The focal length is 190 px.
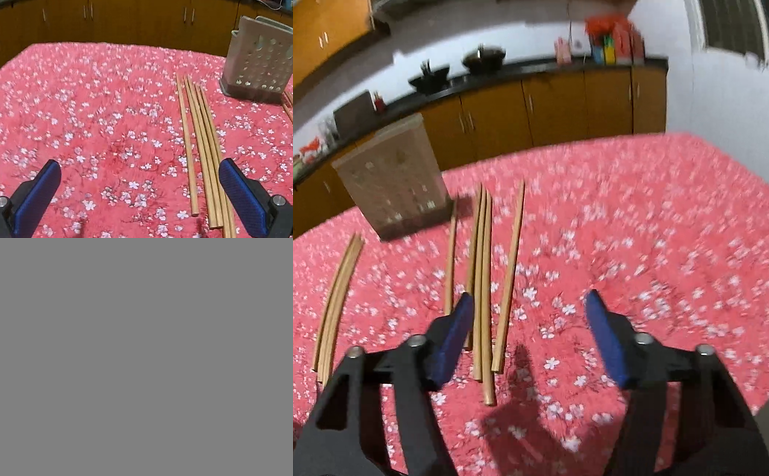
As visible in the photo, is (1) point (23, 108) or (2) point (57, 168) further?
(1) point (23, 108)

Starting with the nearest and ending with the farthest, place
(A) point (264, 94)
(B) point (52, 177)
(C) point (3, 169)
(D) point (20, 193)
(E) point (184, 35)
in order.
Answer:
1. (D) point (20, 193)
2. (B) point (52, 177)
3. (C) point (3, 169)
4. (A) point (264, 94)
5. (E) point (184, 35)

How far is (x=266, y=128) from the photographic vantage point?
0.257 m

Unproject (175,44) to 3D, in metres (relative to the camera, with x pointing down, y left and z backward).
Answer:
(-0.576, -0.230, -1.390)

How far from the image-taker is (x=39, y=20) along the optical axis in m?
1.258

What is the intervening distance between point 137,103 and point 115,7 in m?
1.233

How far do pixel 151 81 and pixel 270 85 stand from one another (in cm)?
22.4

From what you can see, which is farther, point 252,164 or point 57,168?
point 252,164

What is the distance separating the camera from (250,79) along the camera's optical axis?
28.6 cm

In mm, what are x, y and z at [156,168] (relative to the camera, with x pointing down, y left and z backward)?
(54, -11, -206)

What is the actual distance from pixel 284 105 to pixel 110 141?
0.325 meters

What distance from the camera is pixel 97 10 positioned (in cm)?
122.4

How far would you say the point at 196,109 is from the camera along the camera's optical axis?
276mm

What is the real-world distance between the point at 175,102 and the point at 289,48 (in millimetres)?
220

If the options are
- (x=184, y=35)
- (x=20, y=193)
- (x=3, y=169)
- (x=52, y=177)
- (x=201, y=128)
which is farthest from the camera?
(x=184, y=35)

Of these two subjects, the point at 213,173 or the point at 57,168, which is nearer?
the point at 57,168

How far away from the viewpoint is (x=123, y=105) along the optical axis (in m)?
0.281

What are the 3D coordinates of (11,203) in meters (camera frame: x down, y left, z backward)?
(0.039, 0.060, -0.064)

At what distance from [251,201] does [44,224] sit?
17.5 centimetres

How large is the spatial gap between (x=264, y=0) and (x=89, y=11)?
1502 millimetres

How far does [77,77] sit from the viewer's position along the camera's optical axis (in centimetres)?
33.1

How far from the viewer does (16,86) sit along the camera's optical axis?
11.93 inches

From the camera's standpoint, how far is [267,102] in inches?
12.15
